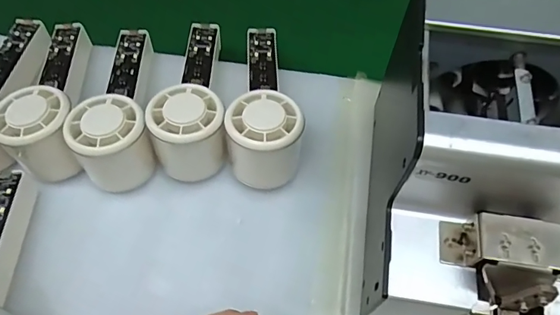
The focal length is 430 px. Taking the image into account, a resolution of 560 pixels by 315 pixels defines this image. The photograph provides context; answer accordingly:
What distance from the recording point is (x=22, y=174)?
332 millimetres

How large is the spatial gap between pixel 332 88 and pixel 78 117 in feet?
0.697

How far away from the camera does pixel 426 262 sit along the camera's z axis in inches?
9.45

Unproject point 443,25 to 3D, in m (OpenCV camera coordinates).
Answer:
(0.092, -0.074, 0.242)

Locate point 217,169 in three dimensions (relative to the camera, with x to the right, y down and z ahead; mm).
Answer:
(-51, 10, 352)

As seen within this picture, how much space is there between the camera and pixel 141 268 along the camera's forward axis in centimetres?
32.4

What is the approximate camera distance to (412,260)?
24.1 cm

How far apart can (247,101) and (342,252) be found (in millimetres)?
133

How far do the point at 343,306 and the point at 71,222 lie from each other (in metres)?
0.221

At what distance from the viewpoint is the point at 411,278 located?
0.776 ft

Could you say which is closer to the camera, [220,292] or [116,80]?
[220,292]

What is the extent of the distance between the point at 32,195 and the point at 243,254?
0.570ft

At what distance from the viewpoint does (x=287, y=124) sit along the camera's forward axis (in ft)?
1.016

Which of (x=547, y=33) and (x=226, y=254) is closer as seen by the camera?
(x=547, y=33)

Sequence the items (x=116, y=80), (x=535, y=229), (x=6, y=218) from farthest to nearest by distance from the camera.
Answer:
(x=116, y=80) → (x=6, y=218) → (x=535, y=229)

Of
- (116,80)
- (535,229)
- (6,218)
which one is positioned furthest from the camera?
(116,80)

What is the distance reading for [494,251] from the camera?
0.220 meters

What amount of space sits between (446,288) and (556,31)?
154 mm

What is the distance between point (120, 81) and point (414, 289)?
279 mm

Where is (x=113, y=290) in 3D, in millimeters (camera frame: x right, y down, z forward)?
(-122, 98, 316)

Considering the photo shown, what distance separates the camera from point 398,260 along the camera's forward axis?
0.790 ft

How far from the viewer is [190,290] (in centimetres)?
31.7

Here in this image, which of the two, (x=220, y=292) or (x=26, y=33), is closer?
(x=220, y=292)
